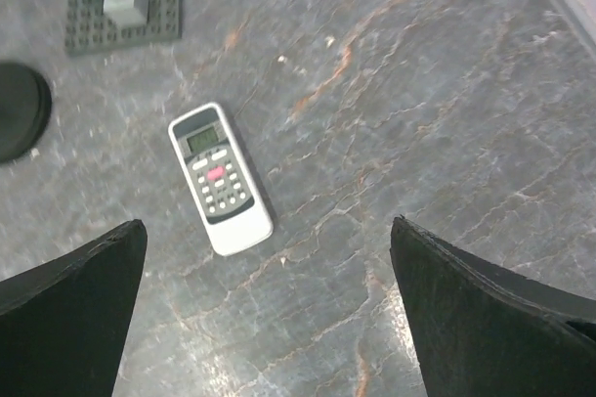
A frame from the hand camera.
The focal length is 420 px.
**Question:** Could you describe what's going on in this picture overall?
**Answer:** A pale handheld device with a small screen and buttons lies on a grey, marble-patterned surface, seen from above. Two dark gripper fingers reach in from the bottom corners. Part of a round dark object and a grey perforated piece with a pale block on it show at the upper left.

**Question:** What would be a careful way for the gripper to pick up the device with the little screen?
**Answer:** Grip it gently across its narrow sides, keeping the fingers off the screen and buttons.

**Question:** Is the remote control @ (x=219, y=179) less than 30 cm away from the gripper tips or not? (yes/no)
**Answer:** yes

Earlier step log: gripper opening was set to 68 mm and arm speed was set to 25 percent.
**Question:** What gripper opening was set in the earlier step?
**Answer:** The gripper opening was set to 68 mm.

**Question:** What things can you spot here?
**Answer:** I can see a white and grey remote control, part of a round dark object, a grey perforated piece with a pale block on it, and two dark gripper fingers over a marbled surface.

